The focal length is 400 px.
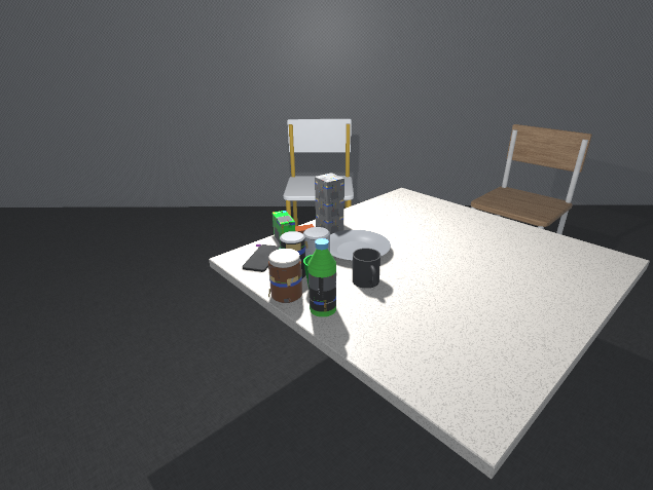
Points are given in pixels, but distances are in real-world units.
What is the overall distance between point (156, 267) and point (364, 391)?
1651mm

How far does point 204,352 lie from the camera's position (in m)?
1.90

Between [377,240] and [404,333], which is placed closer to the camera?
[404,333]

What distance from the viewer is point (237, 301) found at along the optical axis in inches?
89.48

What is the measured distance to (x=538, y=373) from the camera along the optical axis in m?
0.78

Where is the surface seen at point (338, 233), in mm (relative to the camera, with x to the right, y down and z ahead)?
(40, -37, 1296)

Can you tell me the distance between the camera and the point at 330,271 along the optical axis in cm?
89.3

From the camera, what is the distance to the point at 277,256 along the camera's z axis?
96.7cm

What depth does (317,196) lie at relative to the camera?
1.30 metres

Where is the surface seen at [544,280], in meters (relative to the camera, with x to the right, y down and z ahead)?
(0.583, 0.096, 1.070)

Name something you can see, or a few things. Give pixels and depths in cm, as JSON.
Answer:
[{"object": "plate", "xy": [356, 240], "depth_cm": 128.6}, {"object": "mug", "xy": [366, 269], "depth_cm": 102.3}, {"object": "phone", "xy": [259, 258], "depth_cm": 118.4}, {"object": "bottle", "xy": [322, 280], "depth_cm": 89.7}]

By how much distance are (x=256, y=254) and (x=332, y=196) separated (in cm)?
29.7

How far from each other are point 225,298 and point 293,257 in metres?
1.46

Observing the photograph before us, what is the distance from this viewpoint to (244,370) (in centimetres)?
179.9

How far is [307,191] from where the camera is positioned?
253.9 cm

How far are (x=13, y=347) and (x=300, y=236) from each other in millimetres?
1789

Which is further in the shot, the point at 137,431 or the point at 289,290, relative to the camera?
the point at 137,431

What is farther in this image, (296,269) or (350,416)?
(350,416)
